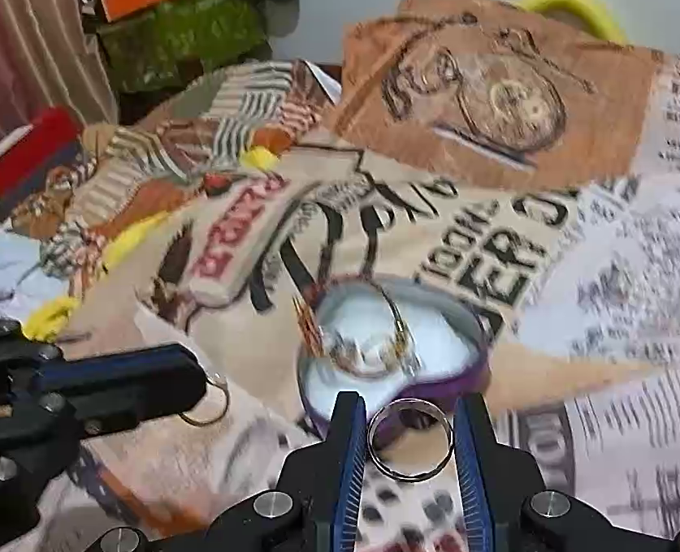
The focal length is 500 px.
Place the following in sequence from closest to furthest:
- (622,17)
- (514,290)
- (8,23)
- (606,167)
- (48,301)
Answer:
(514,290)
(606,167)
(48,301)
(622,17)
(8,23)

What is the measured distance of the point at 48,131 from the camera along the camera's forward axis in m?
1.05

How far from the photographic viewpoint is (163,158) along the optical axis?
0.95 m

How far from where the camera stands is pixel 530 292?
29.5 cm

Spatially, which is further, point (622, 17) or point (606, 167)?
point (622, 17)

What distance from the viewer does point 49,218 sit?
2.636 feet

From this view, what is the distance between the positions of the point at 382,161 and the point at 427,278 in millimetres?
250

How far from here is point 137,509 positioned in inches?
9.20

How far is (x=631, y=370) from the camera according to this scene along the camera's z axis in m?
0.22

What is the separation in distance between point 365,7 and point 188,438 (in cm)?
153.8

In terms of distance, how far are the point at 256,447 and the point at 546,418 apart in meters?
0.15

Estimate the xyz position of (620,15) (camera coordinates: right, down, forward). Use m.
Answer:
(0.718, -0.703, 1.048)

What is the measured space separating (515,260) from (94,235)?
2.221ft

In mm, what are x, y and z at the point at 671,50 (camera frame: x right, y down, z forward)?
(858, -614, 1021)

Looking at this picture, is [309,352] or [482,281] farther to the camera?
[482,281]

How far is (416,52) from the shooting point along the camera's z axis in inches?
21.82

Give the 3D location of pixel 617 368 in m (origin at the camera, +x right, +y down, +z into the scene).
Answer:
(0.143, 0.049, 0.230)

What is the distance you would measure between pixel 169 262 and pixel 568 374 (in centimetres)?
29.9

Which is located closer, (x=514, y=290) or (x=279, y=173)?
(x=514, y=290)

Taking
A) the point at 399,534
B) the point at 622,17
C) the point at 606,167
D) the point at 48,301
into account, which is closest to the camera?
the point at 399,534

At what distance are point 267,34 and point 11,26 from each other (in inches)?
38.47

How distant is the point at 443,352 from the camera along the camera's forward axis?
0.26 metres

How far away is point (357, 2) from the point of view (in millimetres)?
1461
